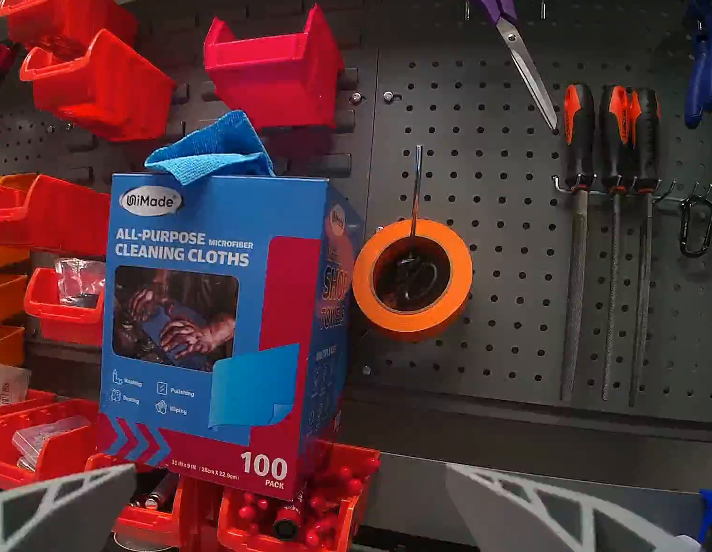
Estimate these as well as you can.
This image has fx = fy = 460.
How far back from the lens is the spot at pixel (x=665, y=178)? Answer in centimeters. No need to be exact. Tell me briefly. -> The spot at pixel (x=665, y=178) has a depth from the camera of 46 centimeters.
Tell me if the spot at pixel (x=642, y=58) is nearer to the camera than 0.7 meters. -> yes
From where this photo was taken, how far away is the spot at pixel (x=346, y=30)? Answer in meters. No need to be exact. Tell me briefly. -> The spot at pixel (x=346, y=30) lies at roughly 0.55 meters from the camera.
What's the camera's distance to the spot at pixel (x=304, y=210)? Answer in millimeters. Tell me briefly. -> In camera coordinates, the spot at pixel (x=304, y=210) has a depth of 326 millimeters.
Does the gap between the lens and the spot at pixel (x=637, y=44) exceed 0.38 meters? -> yes
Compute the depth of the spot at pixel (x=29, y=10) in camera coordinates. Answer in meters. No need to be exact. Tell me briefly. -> The depth of the spot at pixel (x=29, y=10) is 0.46 meters.
